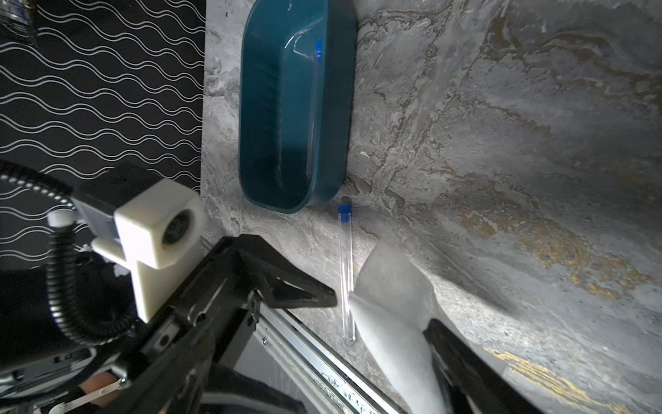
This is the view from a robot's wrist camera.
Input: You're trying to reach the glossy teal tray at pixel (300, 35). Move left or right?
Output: left
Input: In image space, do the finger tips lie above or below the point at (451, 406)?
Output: above
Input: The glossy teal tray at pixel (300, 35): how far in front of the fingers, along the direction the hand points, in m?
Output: 0.326
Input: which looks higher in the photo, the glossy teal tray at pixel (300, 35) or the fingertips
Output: the glossy teal tray at pixel (300, 35)
